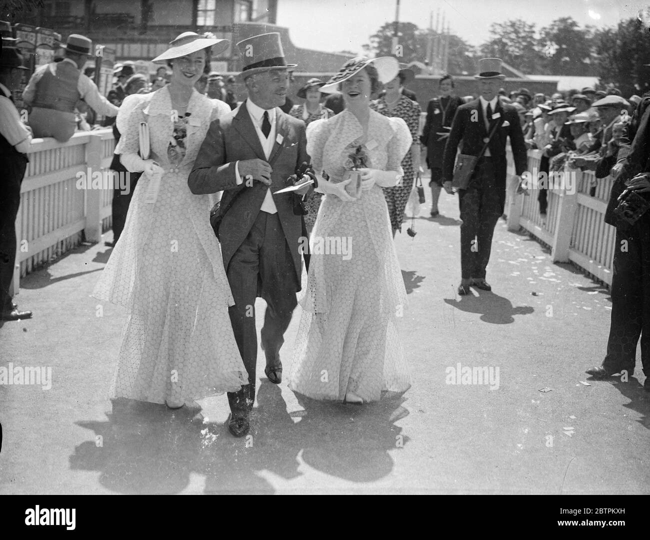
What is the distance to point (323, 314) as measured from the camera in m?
4.93

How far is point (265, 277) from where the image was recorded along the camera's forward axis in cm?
462

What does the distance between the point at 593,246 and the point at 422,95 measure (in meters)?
16.0

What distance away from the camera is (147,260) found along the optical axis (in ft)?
15.0

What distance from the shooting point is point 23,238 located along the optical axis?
7641mm

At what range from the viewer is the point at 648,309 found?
5.21 meters

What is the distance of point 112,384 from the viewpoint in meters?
4.70

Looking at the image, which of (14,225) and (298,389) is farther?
(14,225)

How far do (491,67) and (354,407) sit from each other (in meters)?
4.52

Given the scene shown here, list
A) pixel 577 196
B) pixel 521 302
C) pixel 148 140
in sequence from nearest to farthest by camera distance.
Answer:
pixel 148 140
pixel 521 302
pixel 577 196

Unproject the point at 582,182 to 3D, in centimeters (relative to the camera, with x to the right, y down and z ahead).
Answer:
(309, -104, 934)

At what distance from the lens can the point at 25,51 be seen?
6406 millimetres

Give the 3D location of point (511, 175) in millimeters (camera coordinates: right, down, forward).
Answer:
(3225, -1628, 13492)

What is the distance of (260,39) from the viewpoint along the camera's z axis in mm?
4379

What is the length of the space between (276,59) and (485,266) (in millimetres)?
4585

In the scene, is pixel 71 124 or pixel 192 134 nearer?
pixel 192 134

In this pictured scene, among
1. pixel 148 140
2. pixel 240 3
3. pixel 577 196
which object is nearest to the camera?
pixel 148 140

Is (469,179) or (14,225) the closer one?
(14,225)

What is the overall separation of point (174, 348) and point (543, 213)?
765 centimetres

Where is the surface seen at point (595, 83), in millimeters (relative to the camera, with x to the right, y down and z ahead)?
(4058, -2788, 11680)

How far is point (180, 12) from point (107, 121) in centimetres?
615

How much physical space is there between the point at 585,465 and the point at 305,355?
180cm

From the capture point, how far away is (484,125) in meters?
8.12
